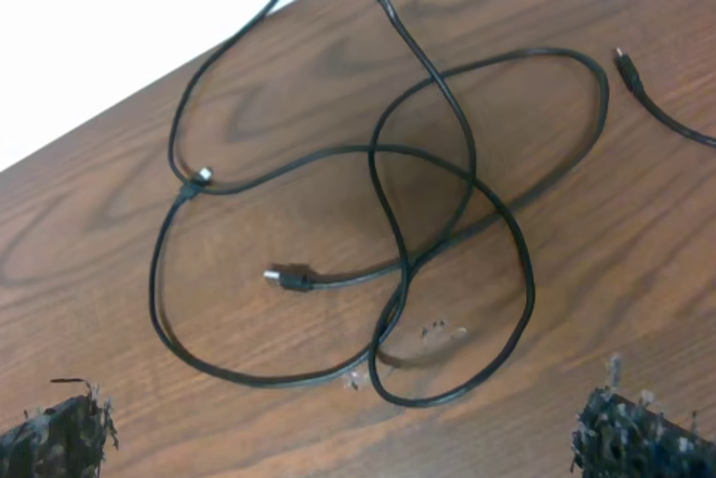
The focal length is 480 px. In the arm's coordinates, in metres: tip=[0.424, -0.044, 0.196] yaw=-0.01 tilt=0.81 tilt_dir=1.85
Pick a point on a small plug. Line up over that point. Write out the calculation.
Small plug: pixel (623, 61)
Going straight down, the gripper lands at: (430, 439)
Error right in the picture ≈ 0.139 m
Error up in the picture ≈ 0.227 m
Picture right, in the arm's axes = (cos(yaw), sin(yaw)) = (cos(-0.01), sin(-0.01)) = (1.000, -0.010)
Picture up, in the arm's axes = (-sin(yaw), cos(yaw)) = (0.010, 1.000)
Move = error right * picture right + error up * picture up = 0.139 * (1.000, -0.010) + 0.227 * (0.010, 1.000) = (0.141, 0.226) m
Target = tip + move = (0.424, -0.044) + (0.141, 0.226) = (0.565, 0.182) m
Distance to move = sqrt(0.141^2 + 0.226^2) = 0.266 m
Lined up before moving (within 0.02 m)? 0.266 >= 0.02, so no
